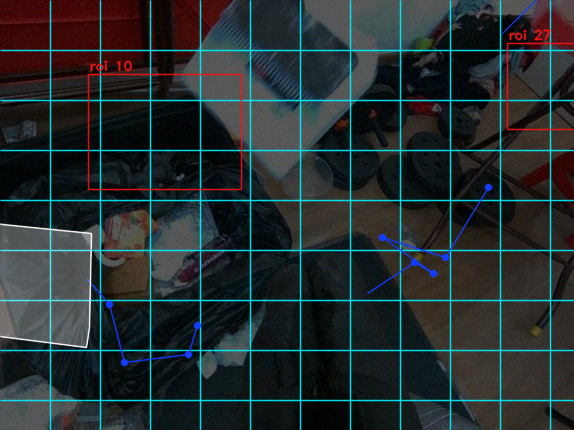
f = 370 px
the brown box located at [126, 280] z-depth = 0.70 m
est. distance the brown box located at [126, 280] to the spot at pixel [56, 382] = 0.21 m
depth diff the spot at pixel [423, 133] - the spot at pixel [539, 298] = 0.24 m
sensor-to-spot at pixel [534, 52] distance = 1.60 m
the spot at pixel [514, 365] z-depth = 1.02 m
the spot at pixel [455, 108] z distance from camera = 1.54 m
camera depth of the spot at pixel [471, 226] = 1.26 m
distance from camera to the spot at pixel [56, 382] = 0.53 m
